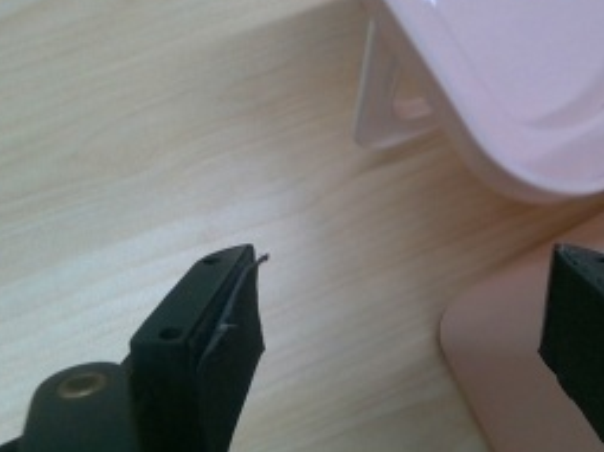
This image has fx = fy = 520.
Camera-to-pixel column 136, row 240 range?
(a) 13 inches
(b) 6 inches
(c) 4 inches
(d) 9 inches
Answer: d
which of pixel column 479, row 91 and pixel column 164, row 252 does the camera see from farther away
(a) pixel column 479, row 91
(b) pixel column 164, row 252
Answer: b
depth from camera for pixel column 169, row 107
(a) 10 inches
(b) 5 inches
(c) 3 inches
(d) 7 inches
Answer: a
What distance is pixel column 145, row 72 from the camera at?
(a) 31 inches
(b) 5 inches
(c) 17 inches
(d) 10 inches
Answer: d
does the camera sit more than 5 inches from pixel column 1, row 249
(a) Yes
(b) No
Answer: a
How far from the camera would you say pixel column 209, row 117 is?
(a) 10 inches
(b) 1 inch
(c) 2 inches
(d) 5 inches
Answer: a
